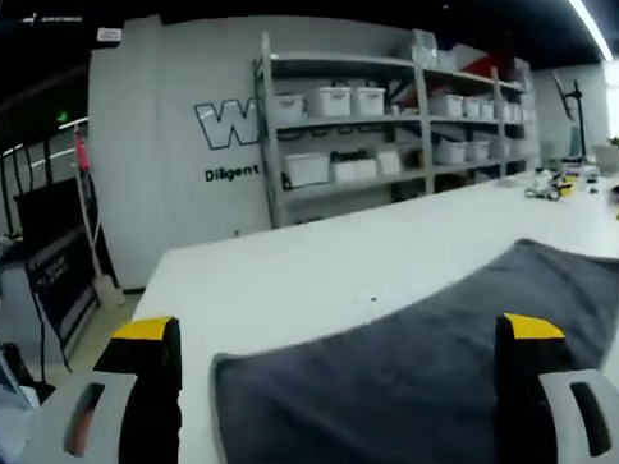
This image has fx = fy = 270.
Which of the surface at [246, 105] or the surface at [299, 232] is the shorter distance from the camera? the surface at [299, 232]
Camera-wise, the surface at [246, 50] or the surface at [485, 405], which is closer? the surface at [485, 405]
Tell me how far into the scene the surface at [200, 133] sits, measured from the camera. roughly 223 centimeters
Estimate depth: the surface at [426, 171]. roughly 244 centimeters
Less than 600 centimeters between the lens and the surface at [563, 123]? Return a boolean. true
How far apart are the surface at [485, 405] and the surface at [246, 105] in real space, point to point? roughly 265 centimeters
